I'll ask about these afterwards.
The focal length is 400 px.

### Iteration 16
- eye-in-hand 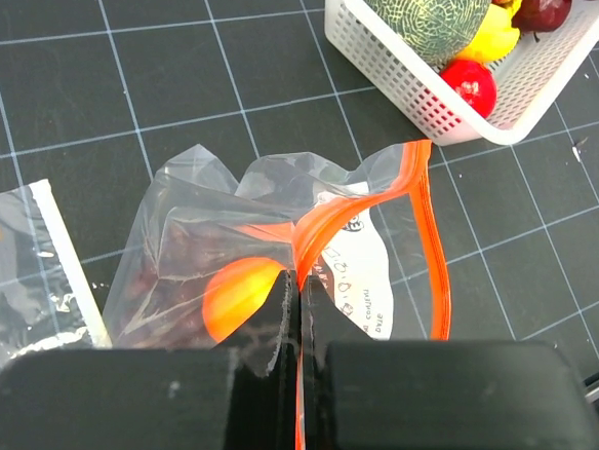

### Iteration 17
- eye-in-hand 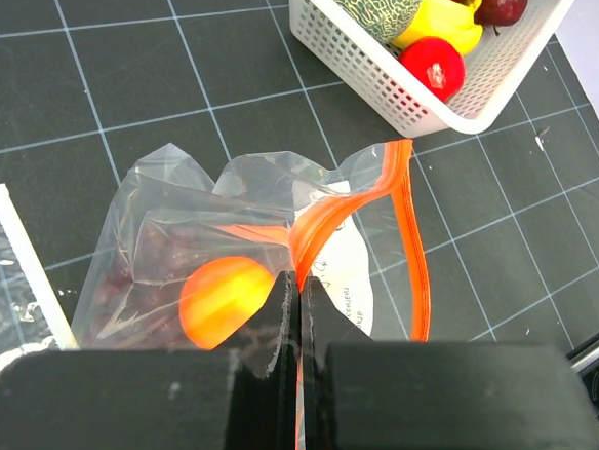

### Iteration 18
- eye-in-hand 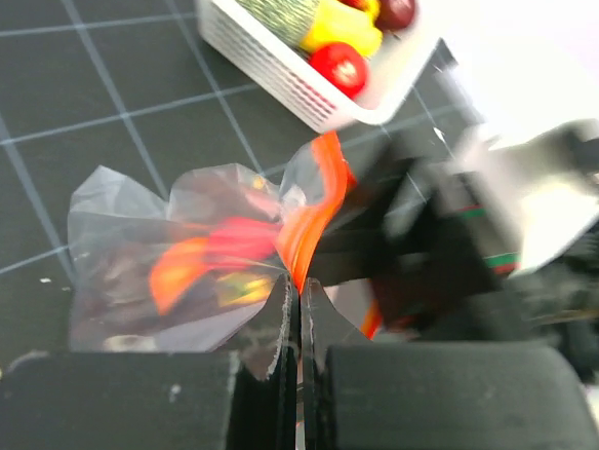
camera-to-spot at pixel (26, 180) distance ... 35.5 centimetres
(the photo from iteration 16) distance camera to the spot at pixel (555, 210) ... 49.4 centimetres
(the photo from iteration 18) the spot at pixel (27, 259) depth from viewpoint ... 33.6 centimetres
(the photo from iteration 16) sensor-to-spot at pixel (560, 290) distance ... 46.7 centimetres
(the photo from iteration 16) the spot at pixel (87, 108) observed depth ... 37.8 centimetres
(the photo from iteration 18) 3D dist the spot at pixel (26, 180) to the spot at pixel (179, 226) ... 13.7 centimetres
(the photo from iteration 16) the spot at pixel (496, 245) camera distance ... 45.8 centimetres
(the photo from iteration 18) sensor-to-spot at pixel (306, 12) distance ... 40.8 centimetres
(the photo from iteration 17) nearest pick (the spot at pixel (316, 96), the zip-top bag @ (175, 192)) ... the zip-top bag @ (175, 192)
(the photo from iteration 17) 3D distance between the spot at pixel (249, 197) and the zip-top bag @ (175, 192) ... 7.0 centimetres
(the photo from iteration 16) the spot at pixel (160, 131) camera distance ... 39.0 centimetres
